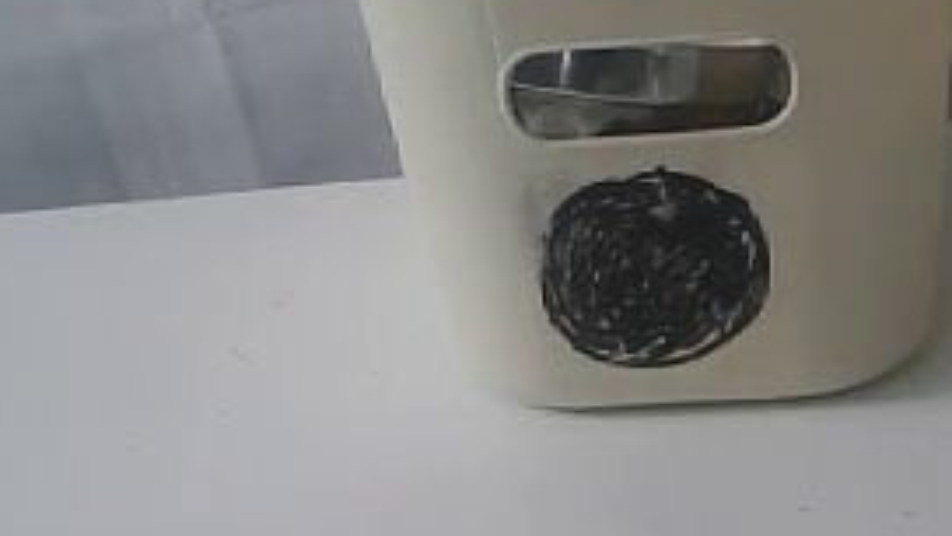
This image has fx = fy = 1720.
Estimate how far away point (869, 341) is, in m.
0.518
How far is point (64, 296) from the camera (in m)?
0.650
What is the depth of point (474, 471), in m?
0.512
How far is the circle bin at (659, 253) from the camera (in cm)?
47.9
